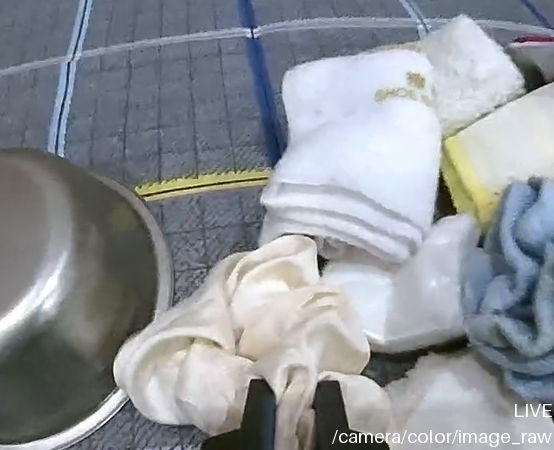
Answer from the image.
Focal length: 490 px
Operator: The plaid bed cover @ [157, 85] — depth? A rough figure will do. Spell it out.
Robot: nine inches
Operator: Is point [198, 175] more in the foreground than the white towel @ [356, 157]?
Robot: no
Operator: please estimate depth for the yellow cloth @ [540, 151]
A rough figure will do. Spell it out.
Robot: seven inches
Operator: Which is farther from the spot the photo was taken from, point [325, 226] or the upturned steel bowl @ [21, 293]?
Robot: point [325, 226]
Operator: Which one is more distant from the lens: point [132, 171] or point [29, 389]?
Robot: point [132, 171]
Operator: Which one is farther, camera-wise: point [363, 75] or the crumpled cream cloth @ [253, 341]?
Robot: point [363, 75]
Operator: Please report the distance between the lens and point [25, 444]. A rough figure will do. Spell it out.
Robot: six inches
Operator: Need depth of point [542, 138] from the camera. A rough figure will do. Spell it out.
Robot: seven inches
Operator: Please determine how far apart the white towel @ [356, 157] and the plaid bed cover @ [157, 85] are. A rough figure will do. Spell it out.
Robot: five inches
